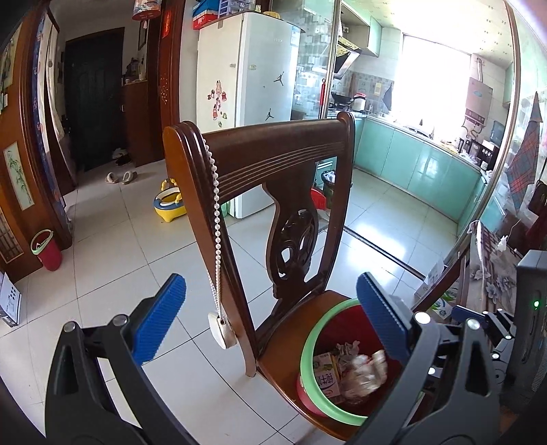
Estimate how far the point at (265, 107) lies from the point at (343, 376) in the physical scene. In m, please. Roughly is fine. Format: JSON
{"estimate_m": 1.4}

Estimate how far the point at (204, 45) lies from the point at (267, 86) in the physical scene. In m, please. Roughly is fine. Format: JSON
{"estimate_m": 0.6}

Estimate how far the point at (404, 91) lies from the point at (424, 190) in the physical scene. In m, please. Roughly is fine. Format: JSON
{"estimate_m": 1.4}

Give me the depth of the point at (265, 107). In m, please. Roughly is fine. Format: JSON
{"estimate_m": 1.2}

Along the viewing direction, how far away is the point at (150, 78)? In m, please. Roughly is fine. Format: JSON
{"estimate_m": 1.7}

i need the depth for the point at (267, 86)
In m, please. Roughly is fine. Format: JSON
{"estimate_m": 1.1}

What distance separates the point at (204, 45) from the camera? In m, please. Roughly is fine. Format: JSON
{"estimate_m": 1.1}

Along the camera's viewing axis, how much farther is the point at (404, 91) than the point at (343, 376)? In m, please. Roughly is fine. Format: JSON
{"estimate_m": 1.8}

